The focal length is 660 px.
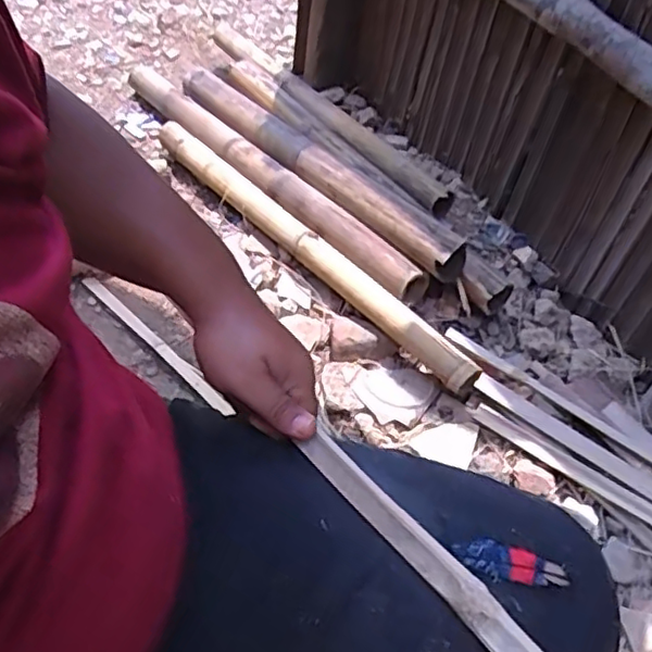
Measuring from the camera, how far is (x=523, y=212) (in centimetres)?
127.2

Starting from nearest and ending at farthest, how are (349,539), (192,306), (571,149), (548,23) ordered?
(349,539) < (192,306) < (548,23) < (571,149)

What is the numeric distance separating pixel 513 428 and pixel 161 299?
1.892 feet

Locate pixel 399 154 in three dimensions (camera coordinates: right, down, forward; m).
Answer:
(0.133, -0.310, 1.193)

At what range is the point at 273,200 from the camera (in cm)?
113.7

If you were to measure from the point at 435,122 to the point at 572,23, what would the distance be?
1.487 feet

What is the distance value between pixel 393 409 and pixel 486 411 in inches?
5.14

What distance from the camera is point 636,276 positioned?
43.31 inches

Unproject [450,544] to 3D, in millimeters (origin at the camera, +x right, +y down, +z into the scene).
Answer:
(75, 131, 395)

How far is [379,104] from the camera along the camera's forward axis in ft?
4.714

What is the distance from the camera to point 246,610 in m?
0.404

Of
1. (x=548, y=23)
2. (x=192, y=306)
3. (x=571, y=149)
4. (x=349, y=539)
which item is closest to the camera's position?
(x=349, y=539)

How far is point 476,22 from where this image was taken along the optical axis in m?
1.077

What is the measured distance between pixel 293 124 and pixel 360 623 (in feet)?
3.408

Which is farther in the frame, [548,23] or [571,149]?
[571,149]

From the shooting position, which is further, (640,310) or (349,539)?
(640,310)

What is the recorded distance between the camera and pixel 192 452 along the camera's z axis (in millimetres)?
456

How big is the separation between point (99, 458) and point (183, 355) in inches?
27.55

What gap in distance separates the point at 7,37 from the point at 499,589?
37.8cm

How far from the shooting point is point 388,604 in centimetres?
38.9

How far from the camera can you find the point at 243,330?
439 millimetres

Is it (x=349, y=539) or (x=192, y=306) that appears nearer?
(x=349, y=539)

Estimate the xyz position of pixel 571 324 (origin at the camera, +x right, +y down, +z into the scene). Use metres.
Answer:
(0.394, -0.003, 1.059)
